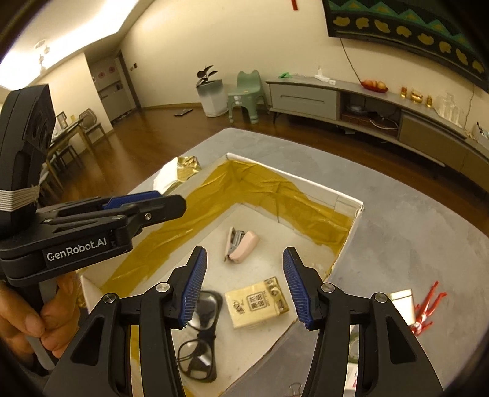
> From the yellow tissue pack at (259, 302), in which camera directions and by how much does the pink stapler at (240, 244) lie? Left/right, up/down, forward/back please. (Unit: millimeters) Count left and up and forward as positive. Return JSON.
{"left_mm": 24, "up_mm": 62, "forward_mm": 73}
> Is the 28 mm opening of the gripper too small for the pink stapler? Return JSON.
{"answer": true}
